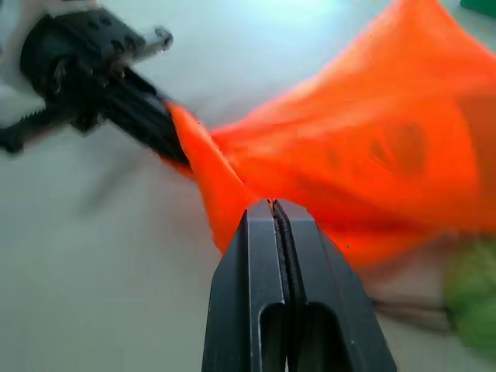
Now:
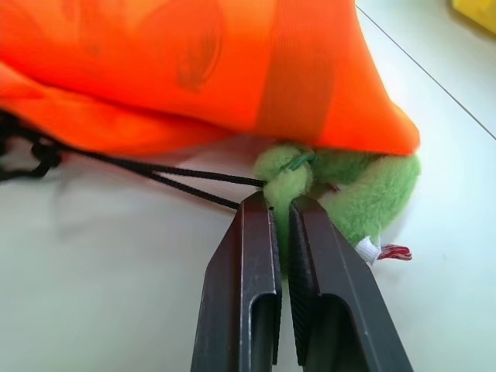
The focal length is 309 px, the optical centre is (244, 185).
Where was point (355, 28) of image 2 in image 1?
out of view
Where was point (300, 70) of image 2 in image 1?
out of view
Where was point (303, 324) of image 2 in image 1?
on the gripper
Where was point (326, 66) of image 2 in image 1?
out of view
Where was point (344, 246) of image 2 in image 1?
on the gripper
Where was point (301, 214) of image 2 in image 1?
on the gripper
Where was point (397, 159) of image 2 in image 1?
out of view
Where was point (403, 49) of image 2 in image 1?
out of view
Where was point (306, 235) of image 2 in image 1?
on the gripper
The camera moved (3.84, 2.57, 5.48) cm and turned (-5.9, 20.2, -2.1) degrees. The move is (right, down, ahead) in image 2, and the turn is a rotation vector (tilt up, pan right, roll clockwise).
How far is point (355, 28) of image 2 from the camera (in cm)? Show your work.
Match in image 1: out of view, so can't triangulate
Depth ≈ 8.5 cm
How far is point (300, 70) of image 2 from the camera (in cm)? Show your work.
Match in image 1: out of view, so can't triangulate
Depth ≈ 8.4 cm
